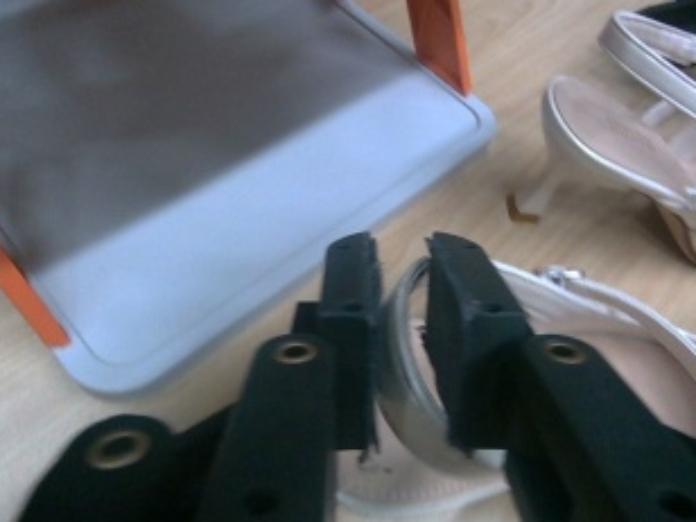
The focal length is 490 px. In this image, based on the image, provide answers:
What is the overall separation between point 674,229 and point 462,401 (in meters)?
0.230

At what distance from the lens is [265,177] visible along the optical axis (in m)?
0.230

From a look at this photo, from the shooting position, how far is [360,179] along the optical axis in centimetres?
23.8

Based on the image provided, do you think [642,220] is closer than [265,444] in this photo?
No

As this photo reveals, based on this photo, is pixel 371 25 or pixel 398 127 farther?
pixel 371 25

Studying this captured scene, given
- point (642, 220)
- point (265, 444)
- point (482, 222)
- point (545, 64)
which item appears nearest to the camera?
point (265, 444)

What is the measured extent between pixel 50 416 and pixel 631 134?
0.258 metres

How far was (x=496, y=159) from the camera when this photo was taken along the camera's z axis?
27.5 centimetres

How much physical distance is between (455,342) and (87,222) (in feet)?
0.576

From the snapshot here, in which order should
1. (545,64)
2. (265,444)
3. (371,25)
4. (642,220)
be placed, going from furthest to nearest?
(545,64), (371,25), (642,220), (265,444)

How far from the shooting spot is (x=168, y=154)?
0.227 metres

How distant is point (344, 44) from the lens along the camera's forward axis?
0.953 ft

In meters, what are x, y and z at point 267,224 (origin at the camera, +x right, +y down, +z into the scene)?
(-0.035, -0.016, 0.217)

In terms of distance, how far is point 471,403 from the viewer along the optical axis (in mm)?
82

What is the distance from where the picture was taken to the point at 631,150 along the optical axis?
0.207 m

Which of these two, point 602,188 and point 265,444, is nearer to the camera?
point 265,444

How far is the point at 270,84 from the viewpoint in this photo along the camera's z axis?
262mm

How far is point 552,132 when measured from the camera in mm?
201

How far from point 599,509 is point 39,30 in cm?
31.1

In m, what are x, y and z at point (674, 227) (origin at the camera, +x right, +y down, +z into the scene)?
(0.169, -0.018, 0.249)

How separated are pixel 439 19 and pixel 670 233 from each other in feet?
0.570

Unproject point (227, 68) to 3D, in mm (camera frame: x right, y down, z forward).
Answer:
(-65, -103, 263)
